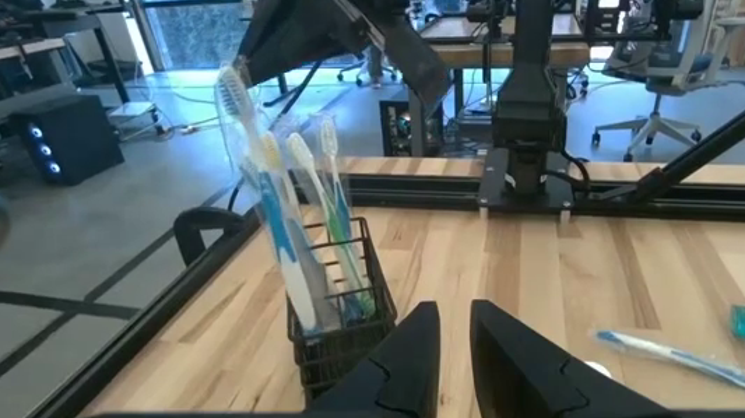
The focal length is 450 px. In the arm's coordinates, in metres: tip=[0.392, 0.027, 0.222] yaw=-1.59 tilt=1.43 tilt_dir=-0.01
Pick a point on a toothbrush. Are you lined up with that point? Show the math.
Toothbrush: pixel (297, 144)
Going straight down, the gripper lands: below the image
Error right in the image ≈ -0.113 m
Error up in the image ≈ 0.277 m
Image right, in the arm's axes = (cos(yaw), sin(yaw)) = (cos(-1.59), sin(-1.59)) = (-0.019, -1.000)
Image up, in the arm's axes = (-sin(yaw), cos(yaw)) = (1.000, -0.019)
Move = error right × image right + error up × image up = -0.113 × (-0.019, -1.000) + 0.277 × (1.000, -0.019) = (0.279, 0.108) m
Goal = tip + move = (0.392, 0.027) + (0.279, 0.108) = (0.671, 0.135) m
Length of the move = √(0.279² + 0.108²) = 0.299 m
Lined up (within 0.02 m)? 0.299 ≥ 0.02, so no
